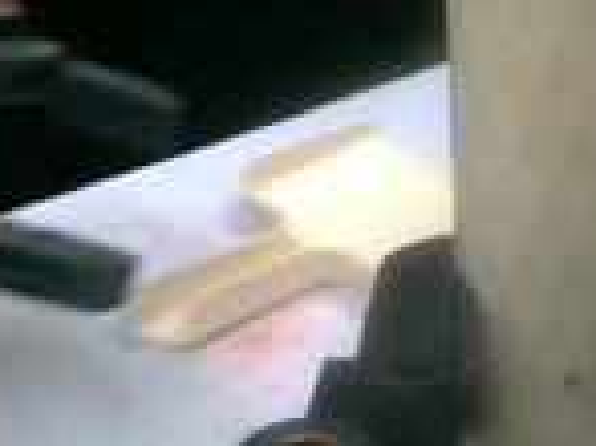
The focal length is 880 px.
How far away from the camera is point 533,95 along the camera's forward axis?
81 mm

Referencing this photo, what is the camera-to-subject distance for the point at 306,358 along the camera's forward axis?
35.2 cm

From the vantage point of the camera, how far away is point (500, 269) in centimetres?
8.9

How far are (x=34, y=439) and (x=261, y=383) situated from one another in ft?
0.27

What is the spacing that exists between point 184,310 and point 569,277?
0.963 ft

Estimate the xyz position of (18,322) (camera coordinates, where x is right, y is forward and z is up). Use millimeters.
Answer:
(-116, 403, -43)

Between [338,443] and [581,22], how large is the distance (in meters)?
0.04

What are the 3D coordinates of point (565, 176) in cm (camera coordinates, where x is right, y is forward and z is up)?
(2.6, 8.2, 0.5)

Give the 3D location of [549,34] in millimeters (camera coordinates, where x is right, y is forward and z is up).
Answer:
(23, 78, 17)

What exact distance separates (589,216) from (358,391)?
29 mm

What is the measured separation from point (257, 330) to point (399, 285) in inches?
11.09

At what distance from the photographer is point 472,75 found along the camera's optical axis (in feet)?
0.28

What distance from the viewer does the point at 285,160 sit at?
0.48 meters

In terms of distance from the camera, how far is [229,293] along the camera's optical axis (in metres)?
0.37

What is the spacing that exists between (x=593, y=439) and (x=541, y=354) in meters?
0.01

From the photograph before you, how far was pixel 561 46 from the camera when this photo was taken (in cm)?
7.8

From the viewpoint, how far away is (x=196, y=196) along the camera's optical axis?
48.3cm

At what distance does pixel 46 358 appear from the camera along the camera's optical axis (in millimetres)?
377
